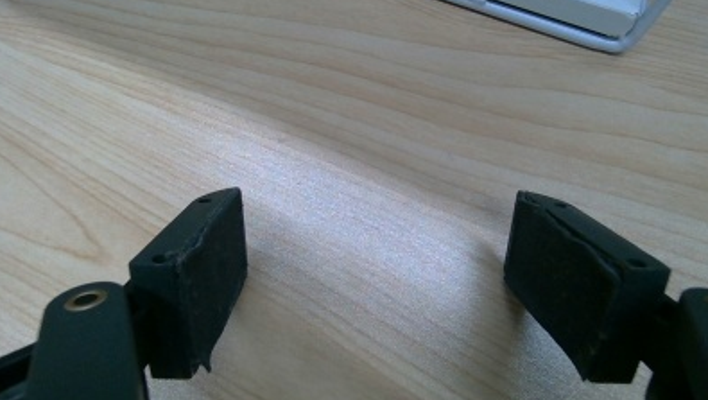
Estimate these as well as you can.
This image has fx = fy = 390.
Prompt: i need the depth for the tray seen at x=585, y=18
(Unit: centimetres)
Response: Its depth is about 14.0cm.

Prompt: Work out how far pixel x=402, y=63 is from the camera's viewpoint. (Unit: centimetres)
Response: It's roughly 14.2cm from the lens.

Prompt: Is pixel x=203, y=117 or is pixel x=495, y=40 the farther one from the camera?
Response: Pixel x=495, y=40 lies farther out.

